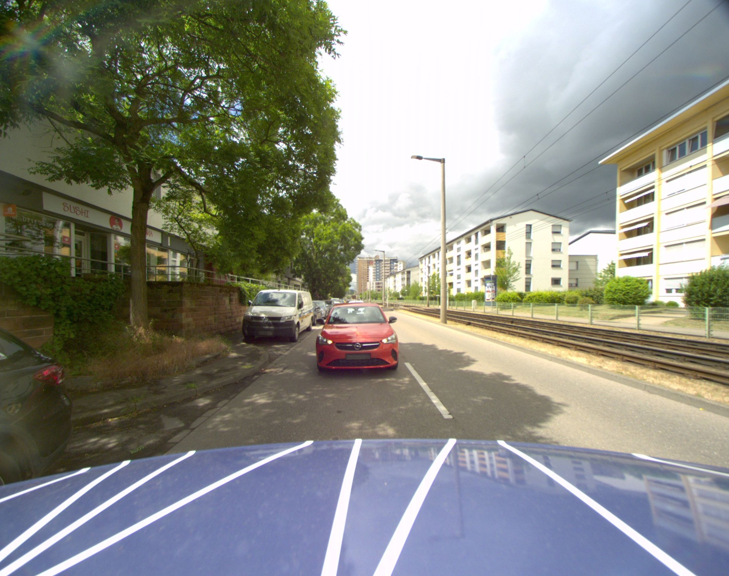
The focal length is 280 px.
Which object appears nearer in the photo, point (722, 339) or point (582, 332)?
point (722, 339)

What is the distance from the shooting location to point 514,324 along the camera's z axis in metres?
17.2

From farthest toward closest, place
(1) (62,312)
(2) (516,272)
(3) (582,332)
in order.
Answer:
(2) (516,272), (3) (582,332), (1) (62,312)

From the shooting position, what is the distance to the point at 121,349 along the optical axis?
5.30 metres

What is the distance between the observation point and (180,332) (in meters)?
7.60

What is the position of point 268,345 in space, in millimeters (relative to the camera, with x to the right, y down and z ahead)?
(-3497, 2081, 9956)

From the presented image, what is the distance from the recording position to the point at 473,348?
8883 millimetres

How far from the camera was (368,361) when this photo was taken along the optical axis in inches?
200

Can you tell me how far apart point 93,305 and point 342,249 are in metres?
25.7

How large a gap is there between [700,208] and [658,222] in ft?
9.11

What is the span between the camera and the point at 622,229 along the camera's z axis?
27350 mm

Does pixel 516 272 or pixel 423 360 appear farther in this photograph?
pixel 516 272

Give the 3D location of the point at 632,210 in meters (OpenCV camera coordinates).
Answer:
(24.31, -6.99, 26.08)

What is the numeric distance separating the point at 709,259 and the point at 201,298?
31.1m

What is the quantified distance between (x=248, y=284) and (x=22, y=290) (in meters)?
10.8

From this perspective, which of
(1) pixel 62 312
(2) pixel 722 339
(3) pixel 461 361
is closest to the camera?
(1) pixel 62 312

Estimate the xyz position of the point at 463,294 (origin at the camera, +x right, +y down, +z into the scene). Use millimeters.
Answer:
(16346, 1192, 46471)

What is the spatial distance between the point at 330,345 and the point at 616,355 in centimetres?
897

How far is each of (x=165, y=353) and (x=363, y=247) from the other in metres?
27.1

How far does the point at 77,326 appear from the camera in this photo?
5518mm

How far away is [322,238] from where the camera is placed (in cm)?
3022

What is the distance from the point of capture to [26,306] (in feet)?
12.7

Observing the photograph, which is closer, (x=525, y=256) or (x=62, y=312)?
(x=62, y=312)
